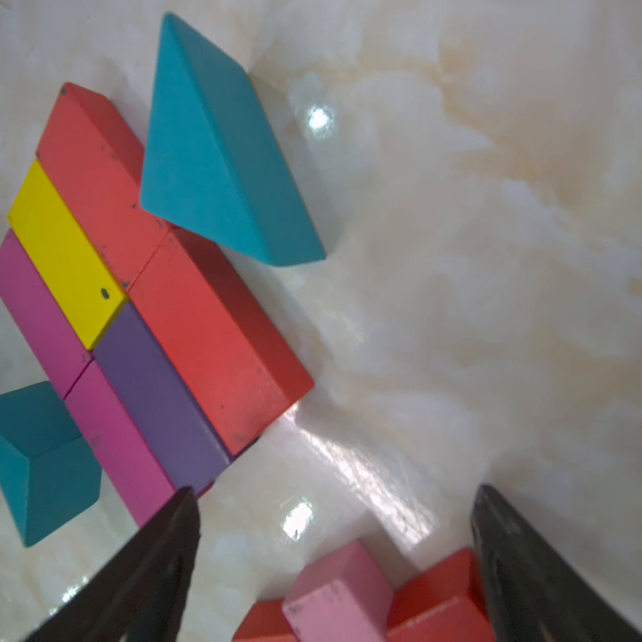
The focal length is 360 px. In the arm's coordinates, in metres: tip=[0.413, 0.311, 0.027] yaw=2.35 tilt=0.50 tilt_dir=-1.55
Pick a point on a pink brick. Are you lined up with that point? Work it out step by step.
Pink brick: at (339, 589)
Where the gripper would land: (356, 478)
Gap right in the image ≈ 0.000 m
Gap up in the image ≈ -0.024 m
Image right, in the arm's axes = (cos(yaw), sin(yaw)) = (cos(2.35), sin(2.35)) = (-0.703, 0.711)
Image up, in the arm's axes = (-sin(yaw), cos(yaw)) = (-0.711, -0.703)
Move = gap right × image right + gap up × image up = 0.000 × (-0.703, 0.711) + (-0.024) × (-0.711, -0.703) = (0.017, 0.017) m
New position = tip + move = (0.413, 0.311) + (0.017, 0.017) = (0.430, 0.328) m
Distance to move = √(0.017² + 0.017²) = 0.024 m
Lined up (within 0.02 m)? 0.024 ≥ 0.02, so no
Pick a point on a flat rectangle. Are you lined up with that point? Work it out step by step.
Flat rectangle: at (144, 333)
Where the gripper would land: (356, 478)
Gap right in the image ≈ -0.067 m
Gap up in the image ≈ 0.040 m
Image right, in the arm's axes = (cos(yaw), sin(yaw)) = (cos(2.35), sin(2.35)) = (-0.703, 0.711)
Image up, in the arm's axes = (-sin(yaw), cos(yaw)) = (-0.711, -0.703)
Move = gap right × image right + gap up × image up = -0.067 × (-0.703, 0.711) + 0.040 × (-0.711, -0.703) = (0.019, -0.076) m
New position = tip + move = (0.413, 0.311) + (0.019, -0.076) = (0.432, 0.235) m
Distance to move = √(0.019² + (-0.076)²) = 0.078 m
Lined up (within 0.02 m)? 0.078 ≥ 0.02, so no
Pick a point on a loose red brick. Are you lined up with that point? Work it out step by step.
Loose red brick: at (438, 605)
Where the gripper would land: (356, 478)
Gap right in the image ≈ 0.027 m
Gap up in the image ≈ -0.020 m
Image right, in the arm's axes = (cos(yaw), sin(yaw)) = (cos(2.35), sin(2.35)) = (-0.703, 0.711)
Image up, in the arm's axes = (-sin(yaw), cos(yaw)) = (-0.711, -0.703)
Move = gap right × image right + gap up × image up = 0.027 × (-0.703, 0.711) + (-0.020) × (-0.711, -0.703) = (-0.005, 0.033) m
New position = tip + move = (0.413, 0.311) + (-0.005, 0.033) = (0.408, 0.344) m
Distance to move = √((-0.005)² + 0.033²) = 0.033 m
Lined up (within 0.02 m)? 0.033 ≥ 0.02, so no
